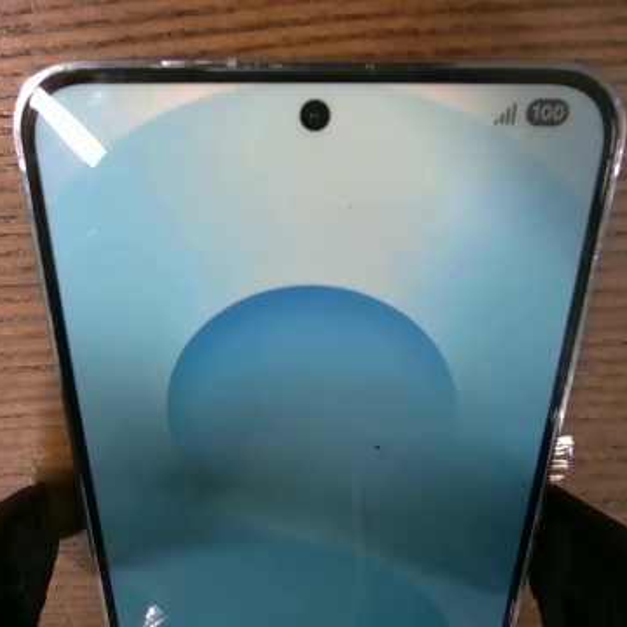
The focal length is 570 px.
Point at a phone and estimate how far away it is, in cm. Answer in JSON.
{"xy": [317, 223], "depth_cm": 7.0}
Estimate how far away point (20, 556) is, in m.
0.08
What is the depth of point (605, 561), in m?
0.07
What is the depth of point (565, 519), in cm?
8.2
